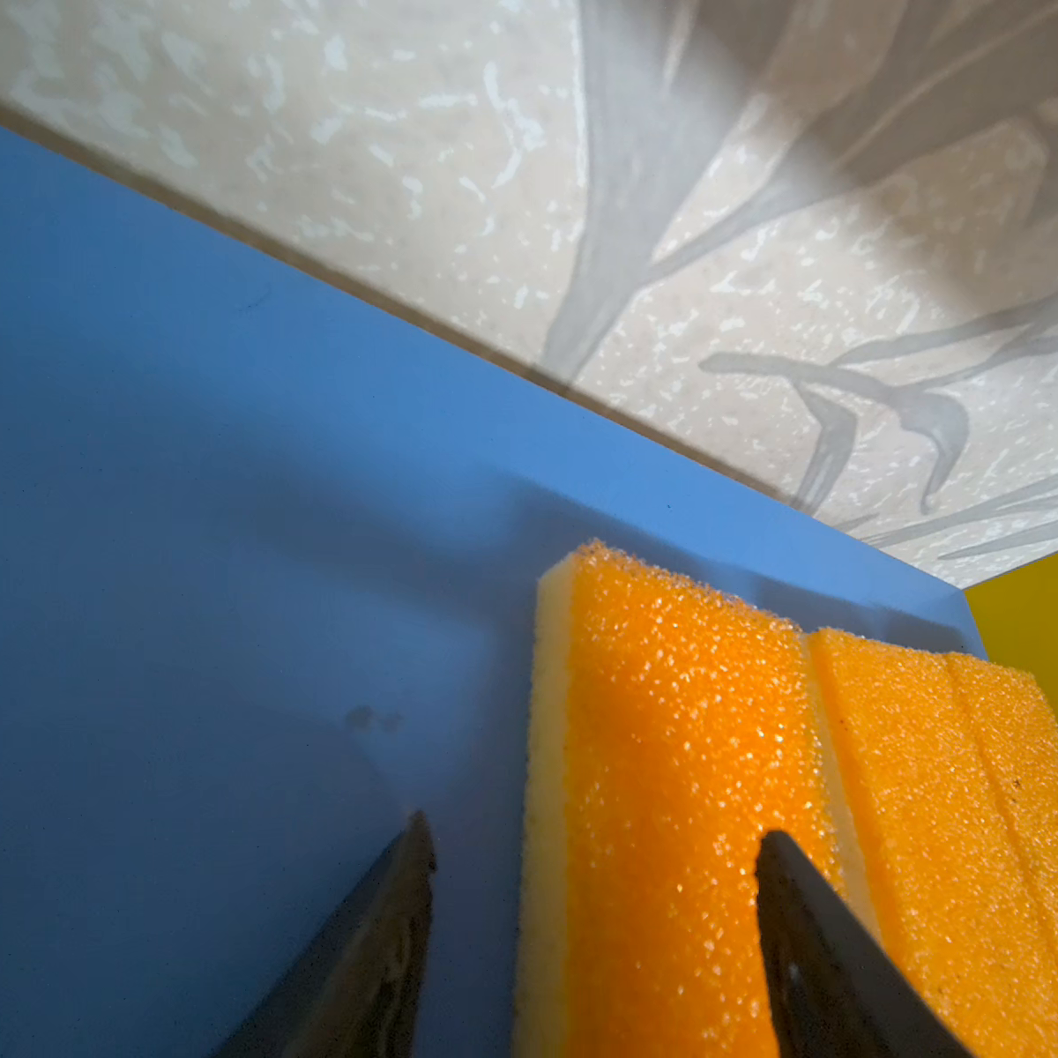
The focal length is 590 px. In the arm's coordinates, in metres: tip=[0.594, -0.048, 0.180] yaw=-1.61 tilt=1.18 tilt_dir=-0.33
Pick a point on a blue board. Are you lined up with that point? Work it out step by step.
Blue board: pixel (157, 523)
Where the gripper would land if lowered vertically: (562, 876)
Gap right in the image ≈ -0.073 m
Gap up in the image ≈ 0.045 m
Image right, in the arm's axes = (cos(yaw), sin(yaw)) = (cos(-1.61), sin(-1.61)) = (-0.039, -0.999)
Image up, in the arm's axes = (-sin(yaw), cos(yaw)) = (0.999, -0.039)
Move = gap right × image right + gap up × image up = -0.073 × (-0.039, -0.999) + 0.045 × (0.999, -0.039) = (0.048, 0.071) m
Target = tip + move = (0.594, -0.048) + (0.048, 0.071) = (0.642, 0.023) m
Length of the move = √(0.048² + 0.071²) = 0.086 m
Lined up (within 0.02 m)? 0.086 ≥ 0.02, so no
